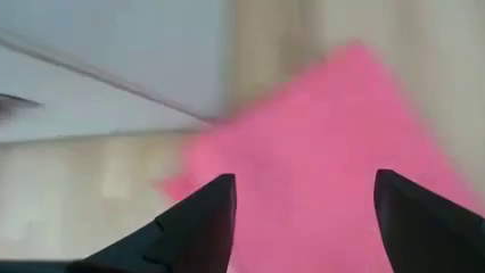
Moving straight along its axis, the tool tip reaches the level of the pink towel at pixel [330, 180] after 4.5 inches.
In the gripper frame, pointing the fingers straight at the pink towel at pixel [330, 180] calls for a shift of 0.9 inches to the right and 2.2 inches down.
